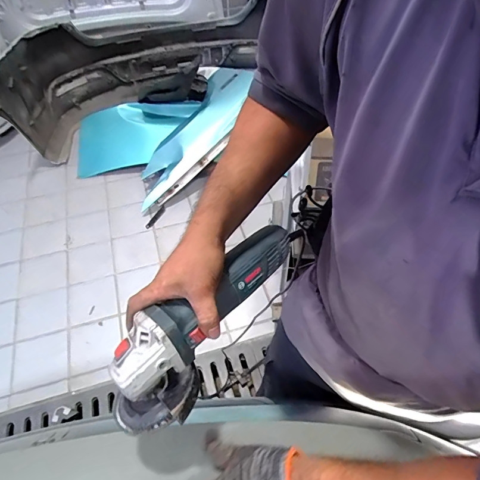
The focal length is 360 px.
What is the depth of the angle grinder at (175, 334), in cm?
42.2
